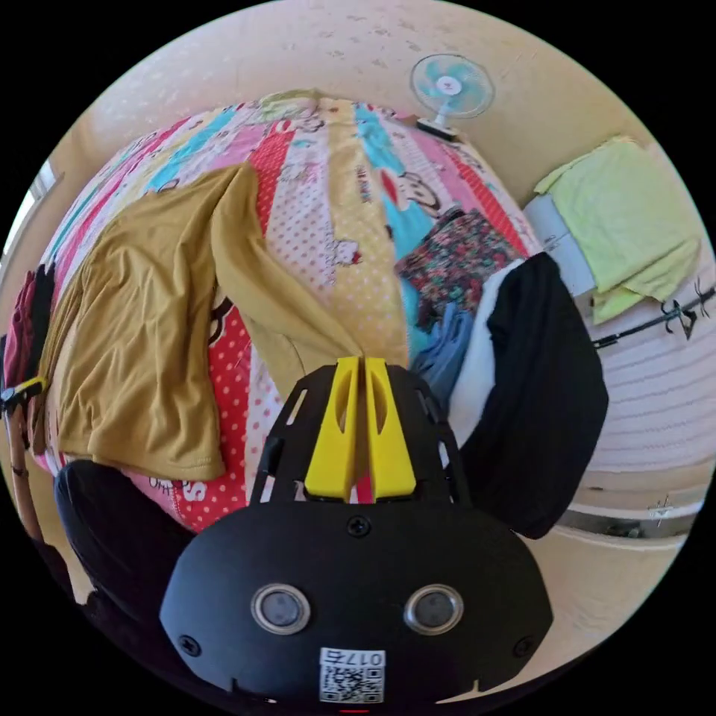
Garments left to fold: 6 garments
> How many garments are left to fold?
6 garments
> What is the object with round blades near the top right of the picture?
An electric fan
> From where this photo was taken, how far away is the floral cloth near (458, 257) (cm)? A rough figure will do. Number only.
34
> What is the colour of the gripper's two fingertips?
The gripper's two fingertips are yellow.
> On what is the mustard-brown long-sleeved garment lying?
The mustard-brown garment is lying on a bed with a colourful patterned cover.
